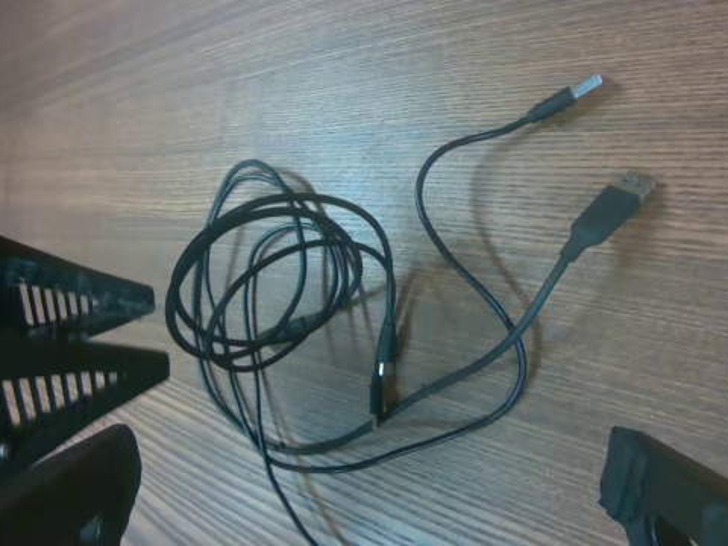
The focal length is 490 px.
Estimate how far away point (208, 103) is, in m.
0.364
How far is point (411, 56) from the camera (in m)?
0.269
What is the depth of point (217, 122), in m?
0.356
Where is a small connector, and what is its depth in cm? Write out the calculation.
Position in the image: (615, 205)
Endpoints: (563, 257), (643, 176)
Size in pixels = √((643 − 563)² + (257 − 176)²) = 114 px
True size ≈ 4.9 cm
Depth = focal length × true size ÷ size in pixels = 490 × 4.9 ÷ 114 = 21.1 cm
